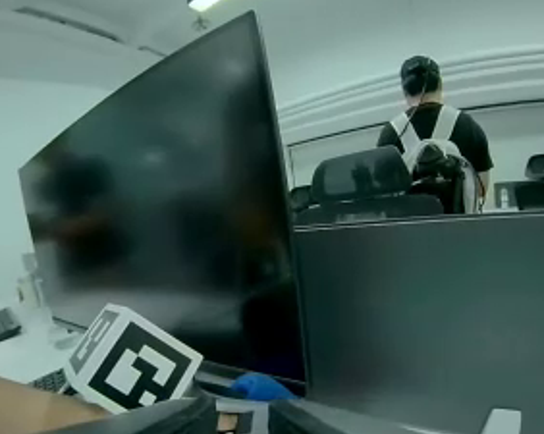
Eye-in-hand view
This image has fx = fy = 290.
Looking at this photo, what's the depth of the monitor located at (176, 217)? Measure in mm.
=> 304 mm.
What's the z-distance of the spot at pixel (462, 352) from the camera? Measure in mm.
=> 256 mm.
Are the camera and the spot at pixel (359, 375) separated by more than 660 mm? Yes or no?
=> No.
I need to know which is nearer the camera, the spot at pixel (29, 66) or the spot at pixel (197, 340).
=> The spot at pixel (197, 340).
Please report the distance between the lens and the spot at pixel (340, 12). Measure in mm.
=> 2973 mm.
